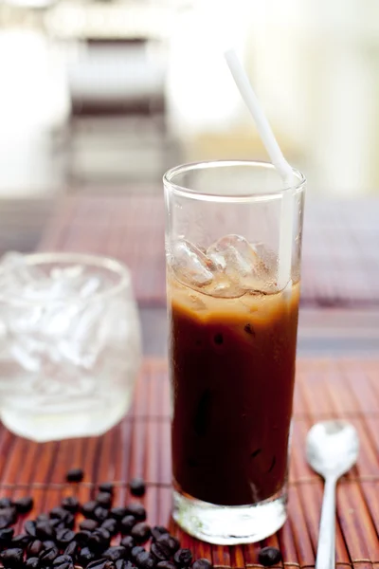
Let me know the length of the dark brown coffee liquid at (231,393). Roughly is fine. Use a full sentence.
A ruler laid along the dark brown coffee liquid at (231,393) would read about 4 inches.
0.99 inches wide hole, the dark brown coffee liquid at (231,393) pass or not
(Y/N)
N.
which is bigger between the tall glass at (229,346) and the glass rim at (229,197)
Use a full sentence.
Comparing the tall glass at (229,346) and the glass rim at (229,197), the one that measures more along its longest axis is the tall glass.
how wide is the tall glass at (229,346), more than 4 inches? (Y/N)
N.
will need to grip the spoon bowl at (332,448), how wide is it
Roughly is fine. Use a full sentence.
The width across the spoon bowl at (332,448) works out to 1 inch.
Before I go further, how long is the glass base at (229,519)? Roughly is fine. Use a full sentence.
The true length of the glass base at (229,519), not its pixel size, is 2 inches.
